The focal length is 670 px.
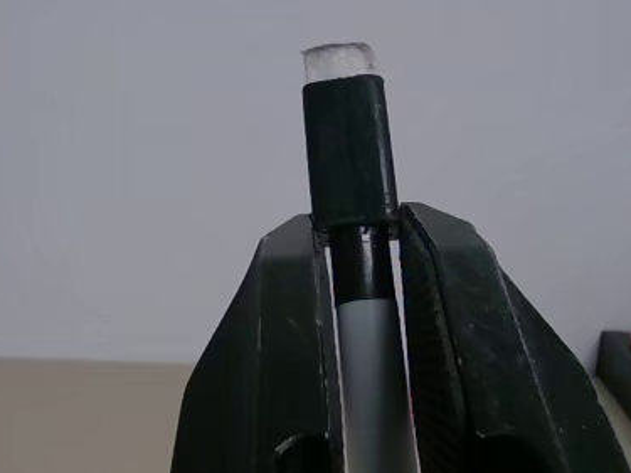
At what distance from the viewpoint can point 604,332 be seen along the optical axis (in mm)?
579

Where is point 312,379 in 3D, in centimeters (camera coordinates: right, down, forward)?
(0.0, 1.3, 6.4)

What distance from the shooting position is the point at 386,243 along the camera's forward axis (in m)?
0.10

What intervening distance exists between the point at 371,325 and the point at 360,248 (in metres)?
0.01

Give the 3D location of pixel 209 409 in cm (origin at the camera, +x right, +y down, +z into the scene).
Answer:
(-1.0, 1.7, 6.5)

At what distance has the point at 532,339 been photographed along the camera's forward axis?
6.9 centimetres

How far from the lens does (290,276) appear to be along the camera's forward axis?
7.8 centimetres

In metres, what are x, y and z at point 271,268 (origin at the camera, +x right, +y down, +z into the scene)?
(-0.005, 0.004, 0.079)

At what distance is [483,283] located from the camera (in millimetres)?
75

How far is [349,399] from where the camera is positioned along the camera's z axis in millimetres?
95

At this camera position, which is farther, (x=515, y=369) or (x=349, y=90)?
(x=349, y=90)

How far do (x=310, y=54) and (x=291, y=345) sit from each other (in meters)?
0.06

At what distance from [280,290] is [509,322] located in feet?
0.08

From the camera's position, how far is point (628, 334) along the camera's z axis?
1.877ft

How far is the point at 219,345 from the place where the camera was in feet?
0.23

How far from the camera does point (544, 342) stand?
0.07 meters
